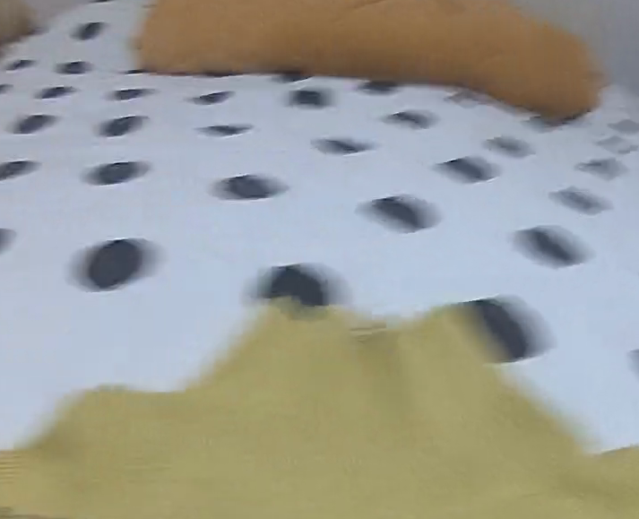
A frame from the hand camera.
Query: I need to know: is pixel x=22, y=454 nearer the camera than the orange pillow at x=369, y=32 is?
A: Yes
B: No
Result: A
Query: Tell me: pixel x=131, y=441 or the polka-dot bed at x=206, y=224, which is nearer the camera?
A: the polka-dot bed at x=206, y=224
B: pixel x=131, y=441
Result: B
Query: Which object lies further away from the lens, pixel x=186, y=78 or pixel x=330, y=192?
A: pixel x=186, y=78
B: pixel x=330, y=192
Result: A
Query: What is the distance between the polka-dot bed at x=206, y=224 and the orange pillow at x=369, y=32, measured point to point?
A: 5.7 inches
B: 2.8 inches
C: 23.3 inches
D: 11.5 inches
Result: C
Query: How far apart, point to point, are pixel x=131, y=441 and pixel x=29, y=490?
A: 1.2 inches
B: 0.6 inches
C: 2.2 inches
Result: C
